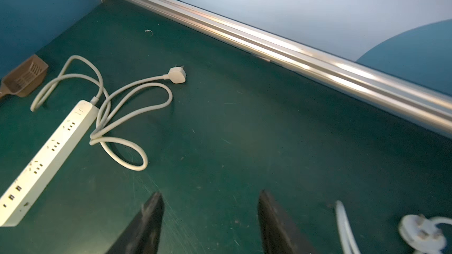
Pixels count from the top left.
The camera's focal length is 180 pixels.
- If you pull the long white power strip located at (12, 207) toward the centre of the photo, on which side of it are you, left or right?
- right
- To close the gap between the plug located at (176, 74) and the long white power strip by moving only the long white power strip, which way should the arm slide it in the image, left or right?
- right
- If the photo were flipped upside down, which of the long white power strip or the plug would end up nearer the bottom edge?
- the plug
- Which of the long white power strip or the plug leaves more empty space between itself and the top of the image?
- the long white power strip
